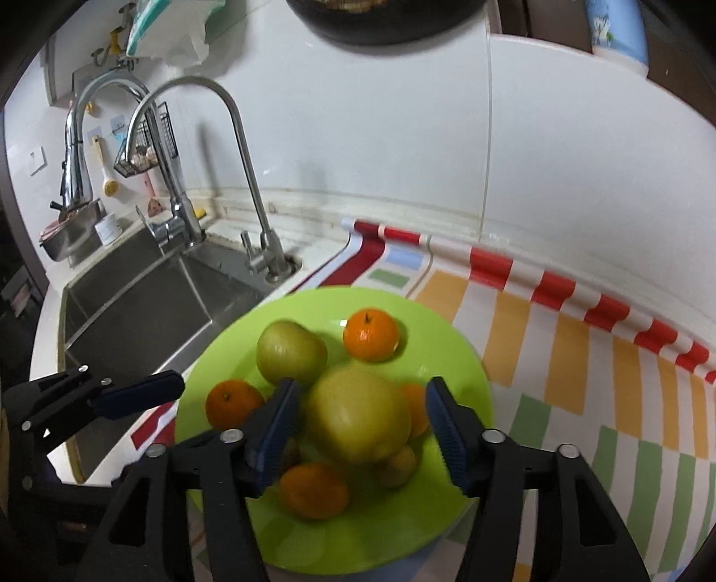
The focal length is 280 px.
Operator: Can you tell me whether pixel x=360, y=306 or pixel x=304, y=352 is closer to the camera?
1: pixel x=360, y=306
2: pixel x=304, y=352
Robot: 2
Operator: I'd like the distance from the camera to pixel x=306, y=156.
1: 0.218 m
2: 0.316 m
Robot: 2
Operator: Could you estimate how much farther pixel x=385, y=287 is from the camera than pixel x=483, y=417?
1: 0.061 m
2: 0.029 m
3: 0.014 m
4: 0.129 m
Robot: 4
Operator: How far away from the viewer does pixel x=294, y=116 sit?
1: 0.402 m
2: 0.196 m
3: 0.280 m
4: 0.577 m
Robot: 3
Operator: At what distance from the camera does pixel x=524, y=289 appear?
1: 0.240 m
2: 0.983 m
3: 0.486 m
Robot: 1
